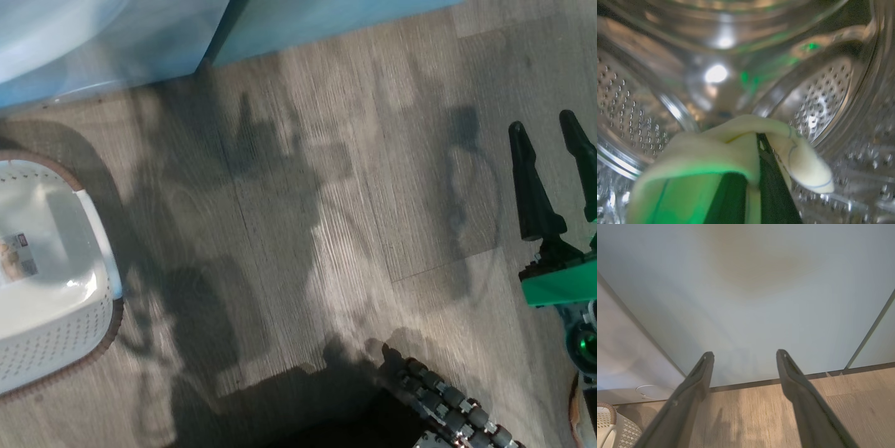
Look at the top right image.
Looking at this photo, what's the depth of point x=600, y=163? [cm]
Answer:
~27.9 cm.
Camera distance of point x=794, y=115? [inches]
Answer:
~10.5 in.
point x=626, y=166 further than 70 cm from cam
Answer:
Nope.
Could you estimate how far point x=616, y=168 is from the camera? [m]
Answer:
~0.289 m.
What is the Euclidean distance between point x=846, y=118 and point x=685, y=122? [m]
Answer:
~0.286 m.
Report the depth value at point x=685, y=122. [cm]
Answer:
~26.6 cm.
